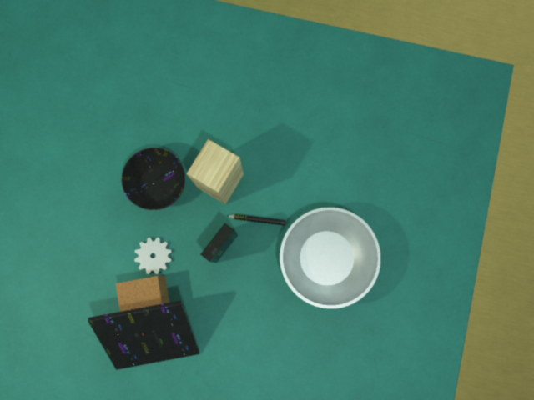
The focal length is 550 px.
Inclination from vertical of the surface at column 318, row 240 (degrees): 90
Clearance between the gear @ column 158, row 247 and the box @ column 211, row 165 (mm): 92
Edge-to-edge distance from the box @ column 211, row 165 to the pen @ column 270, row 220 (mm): 17
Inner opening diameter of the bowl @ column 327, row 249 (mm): 131
